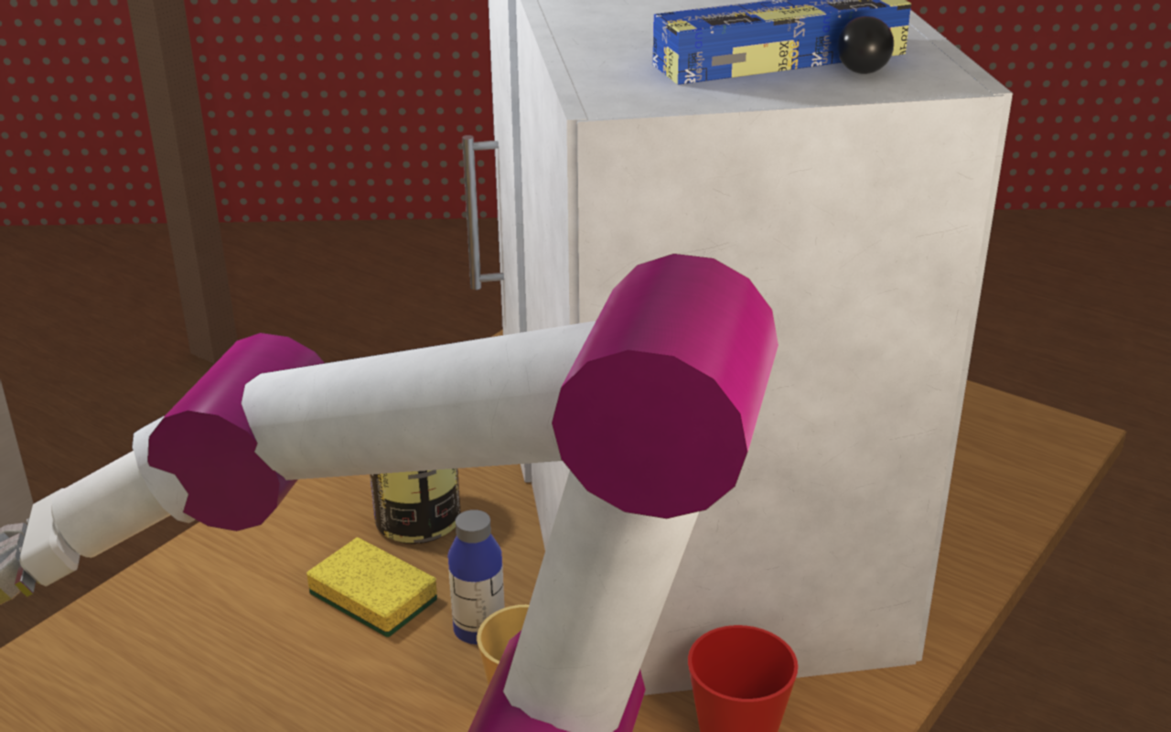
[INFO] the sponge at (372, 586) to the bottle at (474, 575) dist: 4.8 inches
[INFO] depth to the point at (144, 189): 159.5 inches
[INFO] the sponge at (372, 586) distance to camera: 49.4 inches
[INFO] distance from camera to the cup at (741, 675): 45.0 inches
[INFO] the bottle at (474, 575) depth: 46.7 inches
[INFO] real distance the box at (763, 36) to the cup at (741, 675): 20.6 inches
